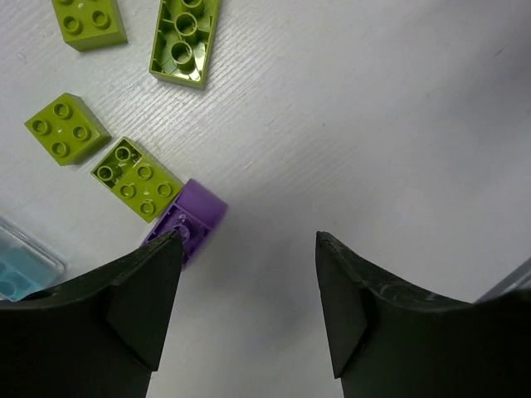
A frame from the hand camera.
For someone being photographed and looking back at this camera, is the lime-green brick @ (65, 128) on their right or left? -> right
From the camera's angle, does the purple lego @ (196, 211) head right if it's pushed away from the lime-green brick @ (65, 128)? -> yes
